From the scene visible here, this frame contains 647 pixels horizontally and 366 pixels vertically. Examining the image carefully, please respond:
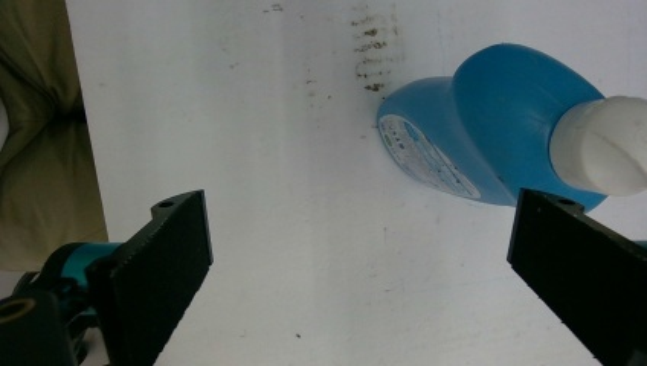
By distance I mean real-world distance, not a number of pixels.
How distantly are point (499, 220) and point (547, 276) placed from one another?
0.249m

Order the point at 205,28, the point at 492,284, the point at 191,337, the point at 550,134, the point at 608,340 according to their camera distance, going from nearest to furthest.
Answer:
the point at 608,340
the point at 550,134
the point at 205,28
the point at 191,337
the point at 492,284

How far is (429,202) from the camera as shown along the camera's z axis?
30.1cm

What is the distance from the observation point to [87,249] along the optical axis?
70 millimetres

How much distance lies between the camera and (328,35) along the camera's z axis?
0.276 m

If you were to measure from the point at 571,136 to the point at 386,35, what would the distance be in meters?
0.203

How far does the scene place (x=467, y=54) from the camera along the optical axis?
11.38 inches

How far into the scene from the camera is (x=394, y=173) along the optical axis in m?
0.295

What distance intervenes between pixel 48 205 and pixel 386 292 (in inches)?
15.03

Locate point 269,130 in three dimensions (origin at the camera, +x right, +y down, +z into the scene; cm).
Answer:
(-4.5, -4.4, 28.1)

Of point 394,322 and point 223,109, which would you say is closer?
point 223,109

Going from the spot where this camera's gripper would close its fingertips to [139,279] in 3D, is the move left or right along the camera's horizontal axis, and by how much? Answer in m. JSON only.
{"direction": "left", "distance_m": 0.045}

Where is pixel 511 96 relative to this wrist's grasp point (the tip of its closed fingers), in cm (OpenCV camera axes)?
(6.5, -4.0, 1.6)

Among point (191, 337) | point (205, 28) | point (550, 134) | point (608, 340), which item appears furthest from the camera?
point (191, 337)

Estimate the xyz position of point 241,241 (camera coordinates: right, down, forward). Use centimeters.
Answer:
(-7.1, 5.2, 28.9)

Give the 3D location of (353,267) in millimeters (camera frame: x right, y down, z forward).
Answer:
(27, 77, 300)

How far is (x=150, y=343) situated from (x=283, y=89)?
0.237 metres

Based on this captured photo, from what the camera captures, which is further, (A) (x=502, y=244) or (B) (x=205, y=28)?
(A) (x=502, y=244)

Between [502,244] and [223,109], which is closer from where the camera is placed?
[223,109]

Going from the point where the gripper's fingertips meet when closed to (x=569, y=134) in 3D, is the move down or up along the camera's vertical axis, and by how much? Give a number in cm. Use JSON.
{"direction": "up", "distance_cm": 2.3}

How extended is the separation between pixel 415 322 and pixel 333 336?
0.259 feet

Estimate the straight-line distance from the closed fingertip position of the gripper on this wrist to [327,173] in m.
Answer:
0.177

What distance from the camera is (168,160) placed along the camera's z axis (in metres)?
0.276

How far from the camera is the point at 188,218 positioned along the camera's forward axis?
0.088m

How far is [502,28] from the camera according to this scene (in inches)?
11.38

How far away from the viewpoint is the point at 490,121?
13.4cm

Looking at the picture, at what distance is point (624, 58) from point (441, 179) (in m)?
0.243
